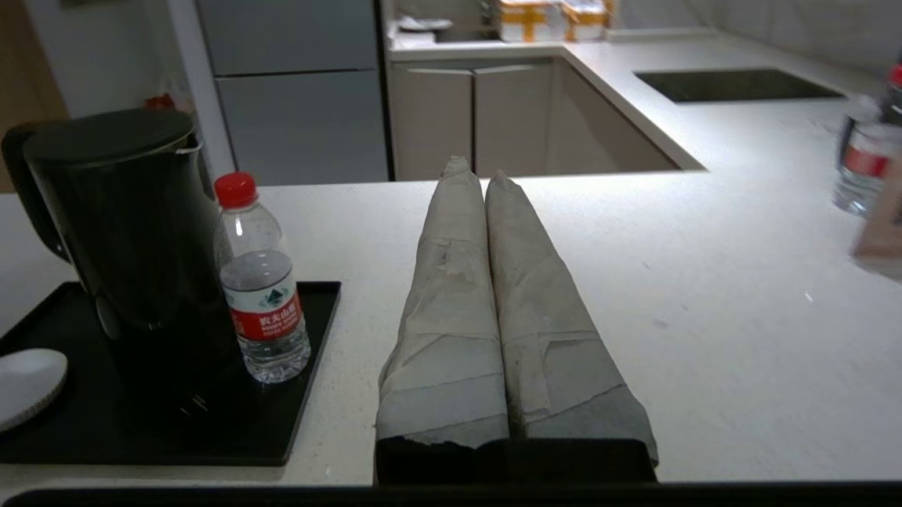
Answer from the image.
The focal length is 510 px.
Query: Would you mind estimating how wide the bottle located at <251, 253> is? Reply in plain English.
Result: Somewhere near 2.4 inches.
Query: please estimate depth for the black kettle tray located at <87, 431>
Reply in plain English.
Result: I'd say 17.8 inches.
